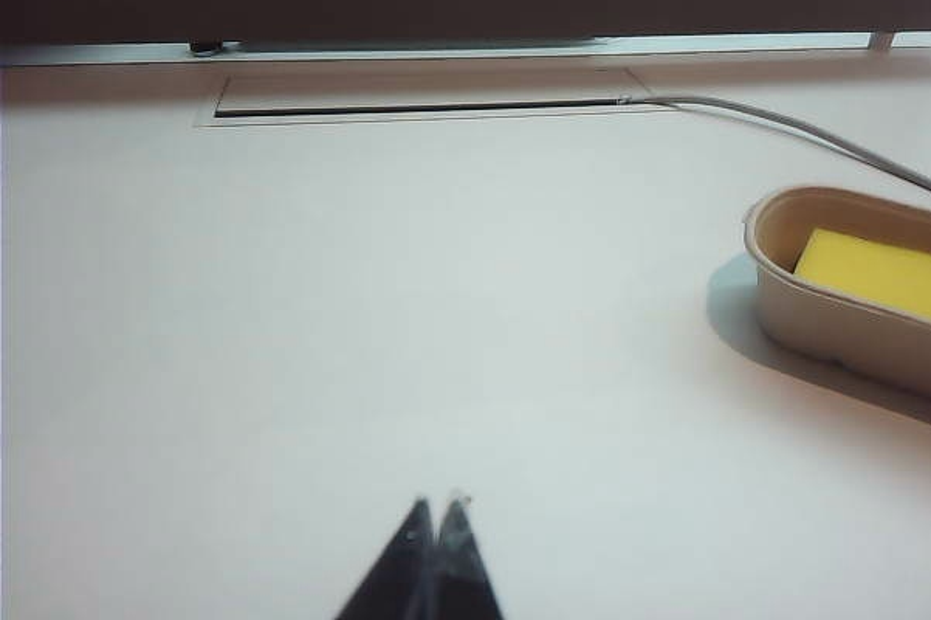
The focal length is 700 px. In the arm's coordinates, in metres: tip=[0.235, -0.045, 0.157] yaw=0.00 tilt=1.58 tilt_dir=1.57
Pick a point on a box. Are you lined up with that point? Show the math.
Box: at (868, 318)
Where the gripper would land if lowered vertically: below the image
Offset right in the image ≈ 0.164 m
Offset up in the image ≈ 0.183 m
Image right, in the arm's axes = (cos(yaw), sin(yaw)) = (cos(0.00), sin(0.00)) = (1.000, 0.000)
Image up, in the arm's axes = (-sin(yaw), cos(yaw)) = (0.000, 1.000)
Move = offset right × image right + offset up × image up = 0.164 × (1.000, 0.000) + 0.183 × (0.000, 1.000) = (0.164, 0.183) m
New position = tip + move = (0.235, -0.045) + (0.164, 0.183) = (0.399, 0.138) m
Distance to move = √(0.164² + 0.183²) = 0.246 m
Lined up (within 0.02 m)? 0.246 ≥ 0.02, so no
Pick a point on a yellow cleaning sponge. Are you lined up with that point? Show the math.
Yellow cleaning sponge: at (899, 279)
Where the gripper would land if lowered vertically: below the image
Offset right in the image ≈ 0.200 m
Offset up in the image ≈ 0.227 m
Image right, in the arm's axes = (cos(yaw), sin(yaw)) = (cos(0.00), sin(0.00)) = (1.000, 0.000)
Image up, in the arm's axes = (-sin(yaw), cos(yaw)) = (0.000, 1.000)
Move = offset right × image right + offset up × image up = 0.200 × (1.000, 0.000) + 0.227 × (0.000, 1.000) = (0.200, 0.227) m
New position = tip + move = (0.235, -0.045) + (0.200, 0.227) = (0.435, 0.182) m
Distance to move = √(0.200² + 0.227²) = 0.303 m
Lined up (within 0.02 m)? 0.303 ≥ 0.02, so no
